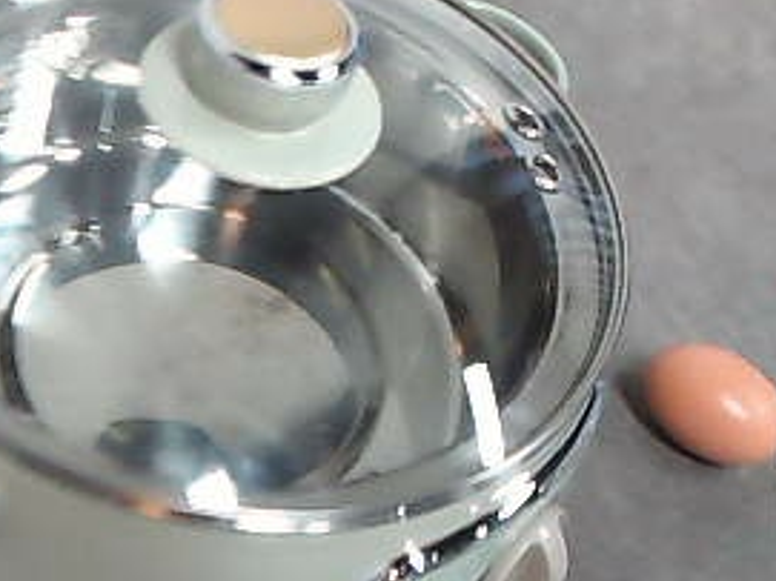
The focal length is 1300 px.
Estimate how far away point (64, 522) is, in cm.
31.4
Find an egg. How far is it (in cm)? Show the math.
Location: (720, 402)
Edges: (670, 447), (748, 358)
Size in the image = √((748 - 670)² + (447 - 358)²) = 118 px
Physical size ≈ 4.8 cm
Distance = focal length × physical size / size in the image = 1300 × 4.8 / 118 = 52.9 cm
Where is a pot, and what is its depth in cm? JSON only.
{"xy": [184, 536], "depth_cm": 31.1}
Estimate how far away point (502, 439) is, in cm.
34.9
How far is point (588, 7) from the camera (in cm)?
72.6
